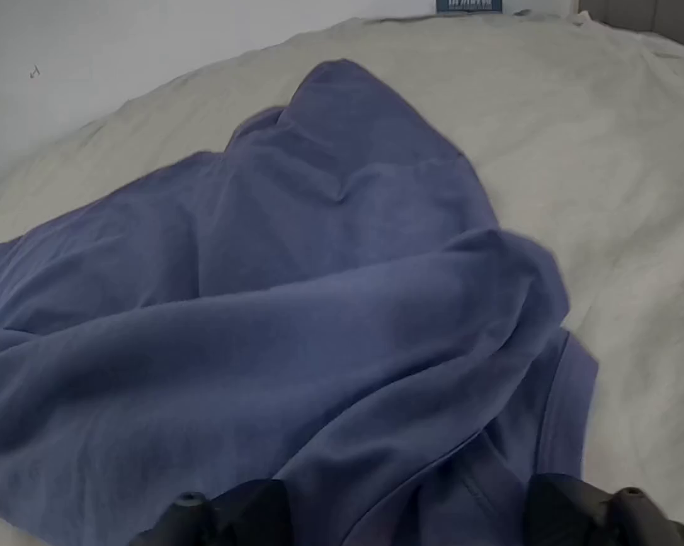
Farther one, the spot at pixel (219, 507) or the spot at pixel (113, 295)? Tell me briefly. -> That would be the spot at pixel (113, 295).
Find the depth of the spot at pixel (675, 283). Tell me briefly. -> I'd estimate 0.132 meters.
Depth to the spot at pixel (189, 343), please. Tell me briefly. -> About 0.192 meters from the camera.
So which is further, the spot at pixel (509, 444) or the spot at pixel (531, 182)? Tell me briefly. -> The farther one is the spot at pixel (531, 182).
